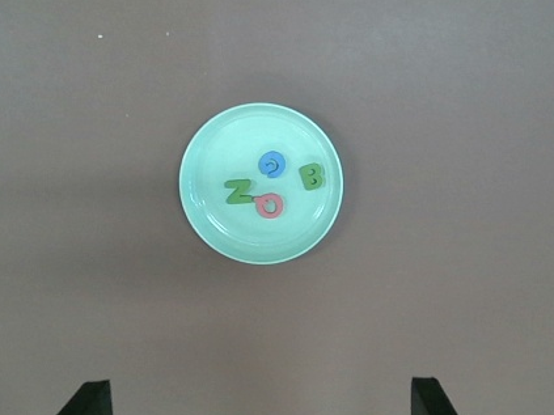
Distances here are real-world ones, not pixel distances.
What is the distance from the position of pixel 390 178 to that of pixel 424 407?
518 millimetres

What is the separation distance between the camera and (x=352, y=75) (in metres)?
0.605

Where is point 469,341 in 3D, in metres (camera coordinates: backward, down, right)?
(-0.670, 0.179, 0.259)

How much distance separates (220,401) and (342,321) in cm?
20.6

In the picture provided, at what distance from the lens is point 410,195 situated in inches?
24.91

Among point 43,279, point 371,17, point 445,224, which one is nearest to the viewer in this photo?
point 371,17

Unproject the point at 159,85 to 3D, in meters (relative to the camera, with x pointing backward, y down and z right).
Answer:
(-0.621, -0.148, -0.143)

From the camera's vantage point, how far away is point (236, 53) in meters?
0.607

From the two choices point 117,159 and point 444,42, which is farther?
point 117,159

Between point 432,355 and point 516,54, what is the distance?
1.312ft

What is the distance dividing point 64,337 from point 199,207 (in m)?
0.269

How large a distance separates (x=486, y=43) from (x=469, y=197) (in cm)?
18.6

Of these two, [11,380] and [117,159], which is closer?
[117,159]

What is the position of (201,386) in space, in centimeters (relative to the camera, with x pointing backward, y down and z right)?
(-70.5, 24.8, -10.4)

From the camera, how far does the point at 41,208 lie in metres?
0.662

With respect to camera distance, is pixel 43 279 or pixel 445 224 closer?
pixel 445 224

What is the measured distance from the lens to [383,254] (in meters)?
0.651

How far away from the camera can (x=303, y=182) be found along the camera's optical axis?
630 mm

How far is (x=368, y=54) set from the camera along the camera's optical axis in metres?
0.599

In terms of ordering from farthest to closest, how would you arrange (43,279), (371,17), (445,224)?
(43,279) → (445,224) → (371,17)

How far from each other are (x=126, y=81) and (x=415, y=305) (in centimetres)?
46.5

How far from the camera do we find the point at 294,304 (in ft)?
2.205

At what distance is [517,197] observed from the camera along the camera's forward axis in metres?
0.626
